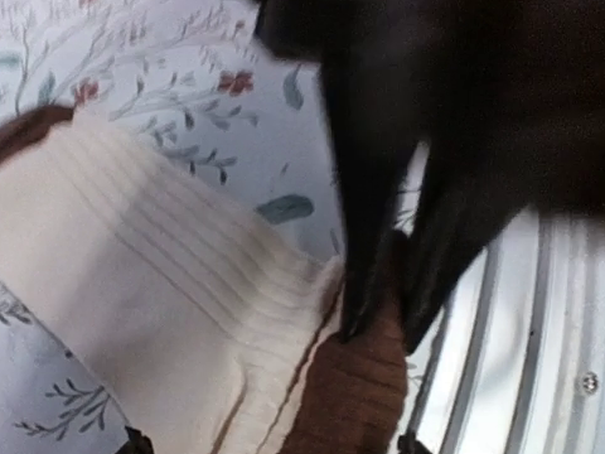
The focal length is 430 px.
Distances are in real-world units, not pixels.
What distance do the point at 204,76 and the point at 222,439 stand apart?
0.525 feet

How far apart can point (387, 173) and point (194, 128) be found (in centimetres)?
11.4

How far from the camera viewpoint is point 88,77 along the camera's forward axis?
7.30 inches

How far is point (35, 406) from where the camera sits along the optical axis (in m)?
0.116

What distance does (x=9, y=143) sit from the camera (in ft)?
0.521

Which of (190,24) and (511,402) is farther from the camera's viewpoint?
(190,24)

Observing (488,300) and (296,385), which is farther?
(488,300)

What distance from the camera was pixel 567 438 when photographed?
0.141 metres

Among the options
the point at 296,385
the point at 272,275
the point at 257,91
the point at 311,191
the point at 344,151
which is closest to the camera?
the point at 344,151

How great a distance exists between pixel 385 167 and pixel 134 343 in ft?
0.323

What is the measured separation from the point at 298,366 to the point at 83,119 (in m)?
0.139

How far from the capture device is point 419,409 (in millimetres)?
140

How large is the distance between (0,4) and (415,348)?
1.009 feet

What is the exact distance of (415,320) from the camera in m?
0.115

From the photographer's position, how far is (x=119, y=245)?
147 mm

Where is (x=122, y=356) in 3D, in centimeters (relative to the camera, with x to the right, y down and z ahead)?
(-5.9, 4.3, 12.9)

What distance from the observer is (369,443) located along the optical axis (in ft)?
0.348

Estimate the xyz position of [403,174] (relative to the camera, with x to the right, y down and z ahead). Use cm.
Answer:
(2.3, -1.2, 9.6)

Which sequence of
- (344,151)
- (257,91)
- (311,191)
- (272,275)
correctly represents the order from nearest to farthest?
(344,151), (272,275), (311,191), (257,91)

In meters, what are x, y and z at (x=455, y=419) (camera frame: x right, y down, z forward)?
(0.057, 0.070, 0.141)

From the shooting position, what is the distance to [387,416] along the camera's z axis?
11.0 cm

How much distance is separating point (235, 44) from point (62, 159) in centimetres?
10.7
